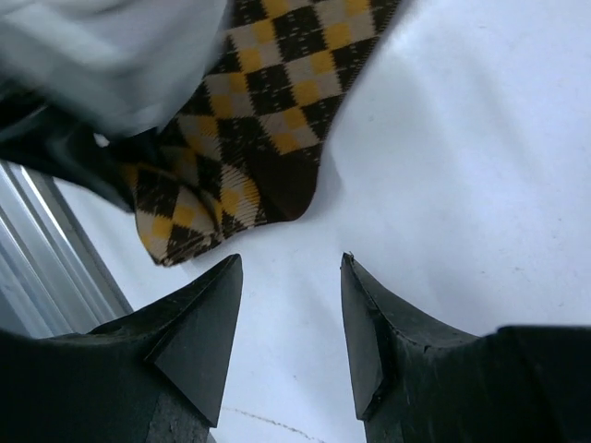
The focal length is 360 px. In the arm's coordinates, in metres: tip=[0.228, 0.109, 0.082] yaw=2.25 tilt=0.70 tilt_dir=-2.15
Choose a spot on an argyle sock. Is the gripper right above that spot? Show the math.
Argyle sock: at (241, 147)
Where the gripper would land: (326, 224)
Gap right in the image ~ -0.050 m
Gap up in the image ~ 0.047 m
Image right, in the arm's axes = (cos(yaw), sin(yaw)) = (cos(2.25), sin(2.25)) = (-0.628, 0.778)
Image up, in the arm's axes = (-sin(yaw), cos(yaw)) = (-0.778, -0.628)
Move = gap right * image right + gap up * image up = -0.050 * (-0.628, 0.778) + 0.047 * (-0.778, -0.628) = (-0.005, -0.068) m
New position = tip + move = (0.228, 0.109) + (-0.005, -0.068) = (0.223, 0.041) m
Distance to move = sqrt((-0.005)**2 + (-0.068)**2) = 0.068 m
Lined up (within 0.02 m)? 0.068 >= 0.02, so no
